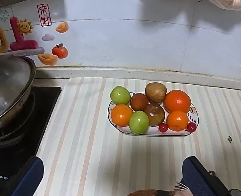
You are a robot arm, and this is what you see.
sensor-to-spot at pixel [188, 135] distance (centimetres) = 46.6
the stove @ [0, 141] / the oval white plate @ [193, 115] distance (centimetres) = 60.2
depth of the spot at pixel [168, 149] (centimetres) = 43.4
